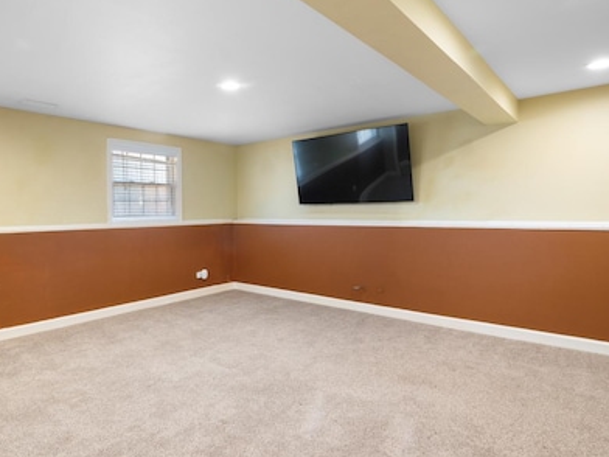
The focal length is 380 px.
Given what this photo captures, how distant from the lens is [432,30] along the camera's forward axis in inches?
84.6

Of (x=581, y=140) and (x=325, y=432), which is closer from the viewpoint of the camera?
(x=325, y=432)

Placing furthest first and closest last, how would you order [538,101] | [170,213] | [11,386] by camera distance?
[170,213], [538,101], [11,386]

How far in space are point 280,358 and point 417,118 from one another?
320cm

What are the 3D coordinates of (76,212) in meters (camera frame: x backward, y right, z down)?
(-4.12, -2.70, -0.19)

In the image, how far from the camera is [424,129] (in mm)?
4759

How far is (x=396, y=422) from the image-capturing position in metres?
2.48

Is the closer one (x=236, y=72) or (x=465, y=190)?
(x=236, y=72)

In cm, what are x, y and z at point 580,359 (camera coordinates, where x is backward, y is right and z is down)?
(-373, 224, 110)

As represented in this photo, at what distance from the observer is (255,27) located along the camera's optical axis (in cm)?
227

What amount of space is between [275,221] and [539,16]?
3.94 meters

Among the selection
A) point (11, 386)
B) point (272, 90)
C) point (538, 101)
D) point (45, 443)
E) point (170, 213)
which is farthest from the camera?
point (170, 213)

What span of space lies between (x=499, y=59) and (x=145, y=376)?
11.8ft

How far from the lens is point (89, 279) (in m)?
4.19

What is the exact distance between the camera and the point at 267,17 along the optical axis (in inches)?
85.3

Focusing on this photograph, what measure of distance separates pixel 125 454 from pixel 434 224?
382 cm

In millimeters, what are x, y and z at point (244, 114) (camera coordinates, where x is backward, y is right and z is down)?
(-4320, -723, -1314)

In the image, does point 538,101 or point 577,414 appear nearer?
point 577,414

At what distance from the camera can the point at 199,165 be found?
5688 mm

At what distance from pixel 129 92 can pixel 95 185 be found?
1.58m

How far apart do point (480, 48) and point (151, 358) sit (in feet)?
11.5

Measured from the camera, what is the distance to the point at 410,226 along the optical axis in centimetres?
478

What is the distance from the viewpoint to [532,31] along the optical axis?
2677 mm
